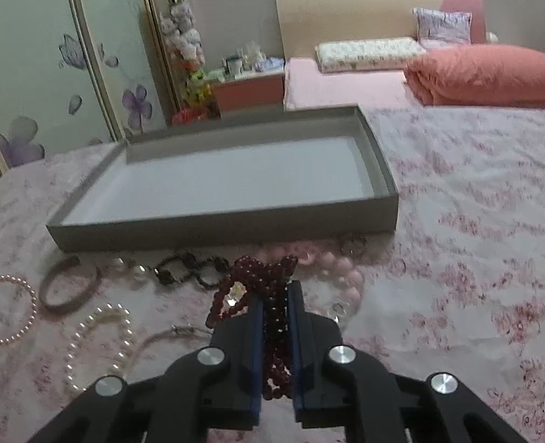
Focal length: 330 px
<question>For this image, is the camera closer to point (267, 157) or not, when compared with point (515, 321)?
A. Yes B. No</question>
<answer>B</answer>
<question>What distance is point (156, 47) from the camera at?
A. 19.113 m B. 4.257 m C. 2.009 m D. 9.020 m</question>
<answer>C</answer>
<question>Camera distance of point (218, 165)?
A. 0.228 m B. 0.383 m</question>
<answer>B</answer>
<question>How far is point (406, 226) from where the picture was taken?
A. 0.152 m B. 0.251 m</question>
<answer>B</answer>
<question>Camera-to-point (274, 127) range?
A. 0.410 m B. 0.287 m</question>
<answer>A</answer>
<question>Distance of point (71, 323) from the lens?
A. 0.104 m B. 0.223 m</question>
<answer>B</answer>
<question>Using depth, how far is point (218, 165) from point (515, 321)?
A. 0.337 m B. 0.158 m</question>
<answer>A</answer>
